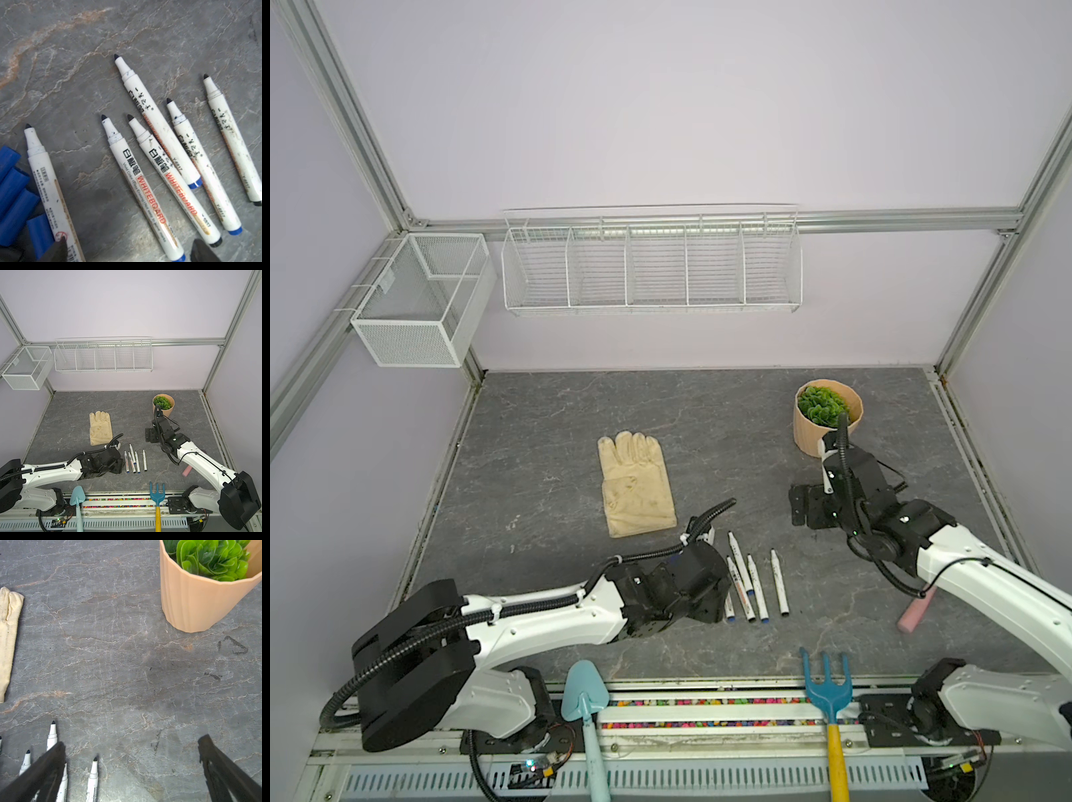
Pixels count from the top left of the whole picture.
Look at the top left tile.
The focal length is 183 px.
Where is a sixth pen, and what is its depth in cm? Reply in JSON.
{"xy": [55, 210], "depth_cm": 12.9}
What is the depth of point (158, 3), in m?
0.18
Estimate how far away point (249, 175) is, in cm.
16.6
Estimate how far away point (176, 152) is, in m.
0.15
